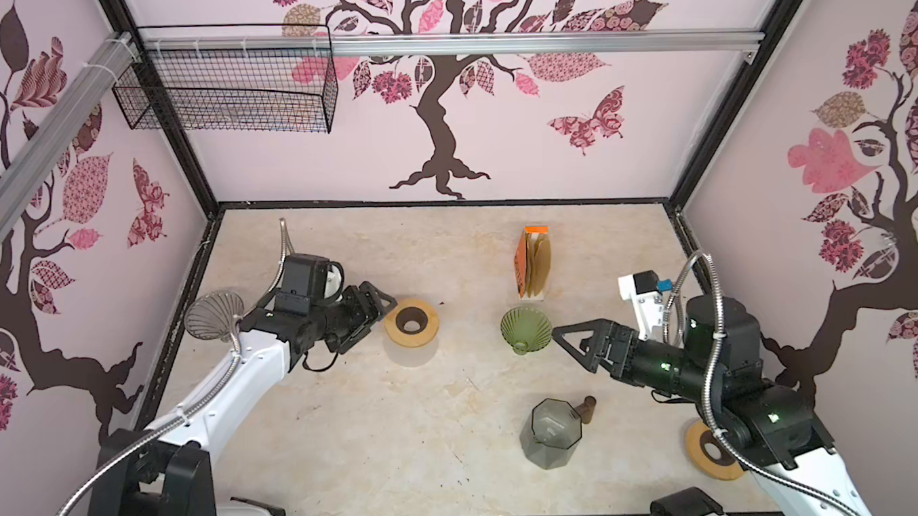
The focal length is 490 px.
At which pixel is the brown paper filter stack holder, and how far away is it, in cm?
(533, 249), 104.5 cm
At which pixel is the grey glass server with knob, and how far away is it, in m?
(552, 432), 0.920 m
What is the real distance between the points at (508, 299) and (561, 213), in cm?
30.2
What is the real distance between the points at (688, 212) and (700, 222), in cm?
5.4
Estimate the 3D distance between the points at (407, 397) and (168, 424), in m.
0.520
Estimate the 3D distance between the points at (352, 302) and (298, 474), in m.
0.327
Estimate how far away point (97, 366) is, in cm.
84.9
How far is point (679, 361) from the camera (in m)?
0.585
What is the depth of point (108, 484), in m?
0.419
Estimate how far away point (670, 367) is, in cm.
57.7
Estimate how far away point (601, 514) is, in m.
0.796
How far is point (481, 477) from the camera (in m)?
0.833
